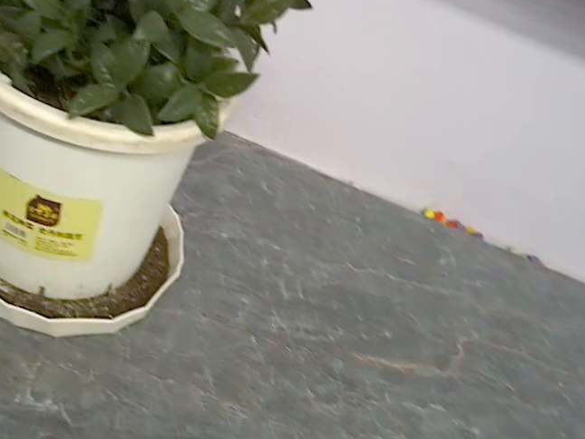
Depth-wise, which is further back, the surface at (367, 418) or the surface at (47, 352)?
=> The surface at (367, 418).
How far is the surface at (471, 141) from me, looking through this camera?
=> 631 mm.
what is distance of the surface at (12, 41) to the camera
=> 275 mm.
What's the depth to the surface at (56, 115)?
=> 263 mm.
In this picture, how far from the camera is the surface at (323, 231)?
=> 540 mm.
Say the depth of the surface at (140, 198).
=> 327 mm.
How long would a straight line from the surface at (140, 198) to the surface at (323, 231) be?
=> 238 mm.
